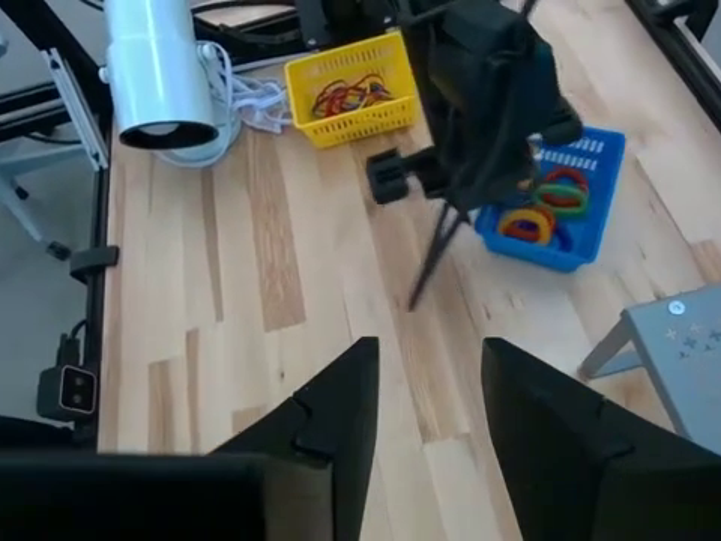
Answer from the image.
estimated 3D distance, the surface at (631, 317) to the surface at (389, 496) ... 255 mm
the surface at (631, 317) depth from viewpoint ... 303 mm
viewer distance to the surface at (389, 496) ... 426 mm
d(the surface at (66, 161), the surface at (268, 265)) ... 1761 mm
